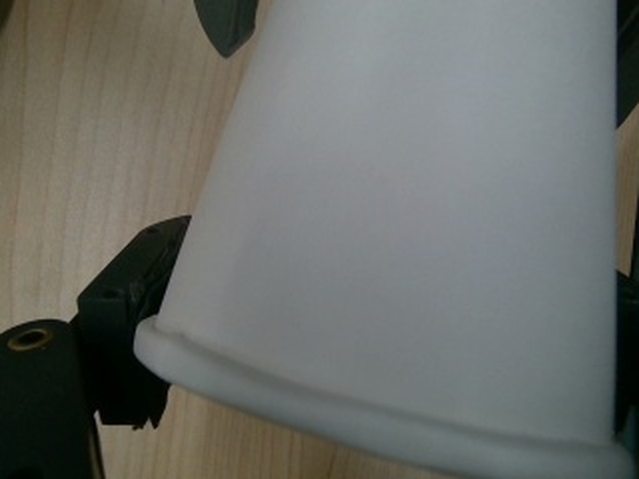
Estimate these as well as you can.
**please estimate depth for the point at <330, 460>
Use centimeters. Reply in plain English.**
The camera is 16.3cm from the point at <330, 460>.

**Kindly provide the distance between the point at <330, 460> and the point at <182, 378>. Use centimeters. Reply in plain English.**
Looks like 12.2cm.

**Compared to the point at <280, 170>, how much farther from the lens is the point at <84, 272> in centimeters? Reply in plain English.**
By about 8.1cm.

